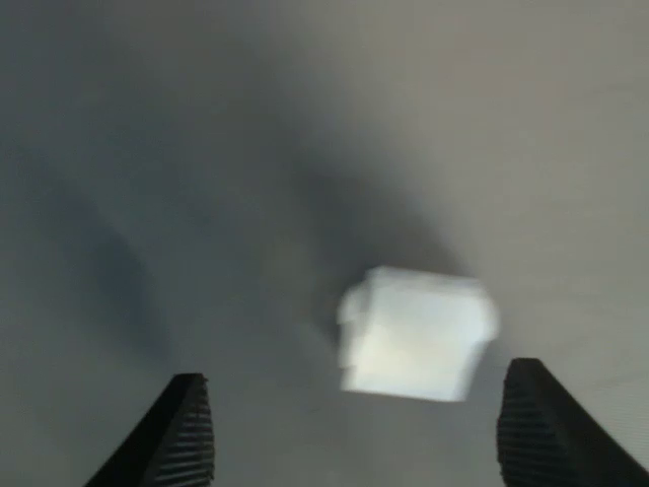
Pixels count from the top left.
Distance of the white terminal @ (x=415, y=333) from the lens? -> Approximately 12.8cm.
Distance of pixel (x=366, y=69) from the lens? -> Approximately 11.8cm.
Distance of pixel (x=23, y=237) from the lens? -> Approximately 12.8cm.
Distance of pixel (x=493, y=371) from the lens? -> Approximately 14.7cm.
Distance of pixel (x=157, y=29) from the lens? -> Approximately 11.4cm.
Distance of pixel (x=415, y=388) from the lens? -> Approximately 13.3cm.
